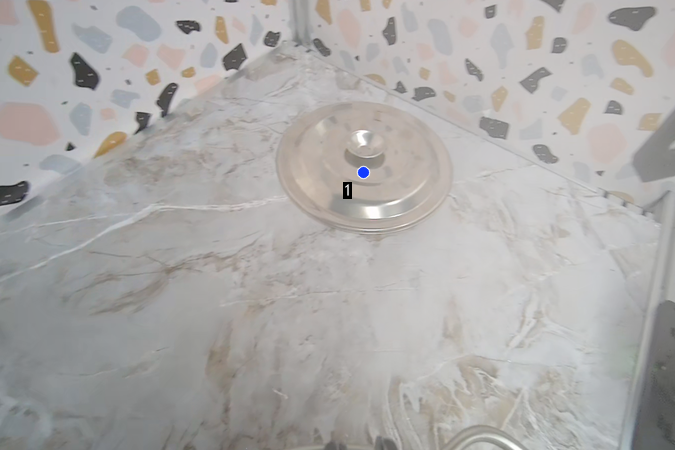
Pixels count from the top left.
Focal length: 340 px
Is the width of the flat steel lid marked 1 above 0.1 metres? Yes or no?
yes

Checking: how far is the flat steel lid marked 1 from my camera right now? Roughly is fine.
Depth: 0.48 metres.

